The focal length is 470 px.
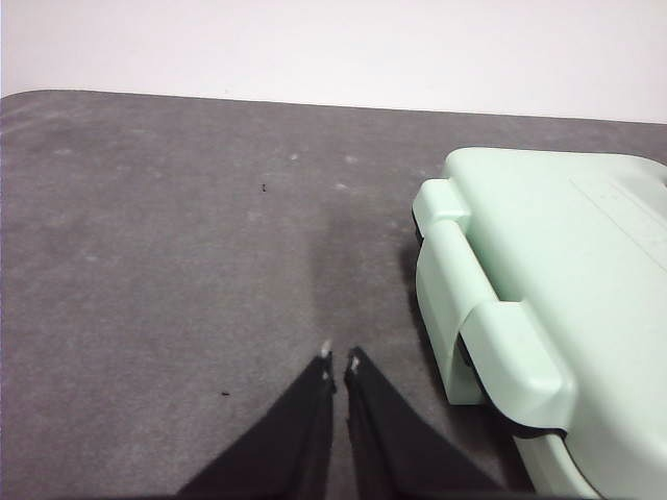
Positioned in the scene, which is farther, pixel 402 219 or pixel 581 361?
pixel 402 219

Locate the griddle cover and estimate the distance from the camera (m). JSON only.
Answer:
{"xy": [552, 282], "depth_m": 0.212}

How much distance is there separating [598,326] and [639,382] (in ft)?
0.09

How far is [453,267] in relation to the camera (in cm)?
24.7

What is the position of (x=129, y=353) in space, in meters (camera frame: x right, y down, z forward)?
(-0.120, 0.059, 0.270)

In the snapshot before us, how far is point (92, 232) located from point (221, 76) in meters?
0.37

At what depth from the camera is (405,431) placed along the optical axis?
0.08 meters

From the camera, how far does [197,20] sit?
61.6 cm

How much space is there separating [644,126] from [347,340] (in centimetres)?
67.9

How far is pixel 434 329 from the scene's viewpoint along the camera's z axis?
27.1cm

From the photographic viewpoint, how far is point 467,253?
252mm

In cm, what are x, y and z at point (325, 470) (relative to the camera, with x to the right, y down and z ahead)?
(-0.4, 5.0, 10.8)

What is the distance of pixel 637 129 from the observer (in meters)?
0.71

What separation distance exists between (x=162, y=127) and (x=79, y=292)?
1.039 feet

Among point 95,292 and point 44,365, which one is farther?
point 95,292

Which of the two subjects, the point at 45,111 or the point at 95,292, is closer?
the point at 95,292

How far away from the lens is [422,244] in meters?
0.30

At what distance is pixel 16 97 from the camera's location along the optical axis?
2.032ft
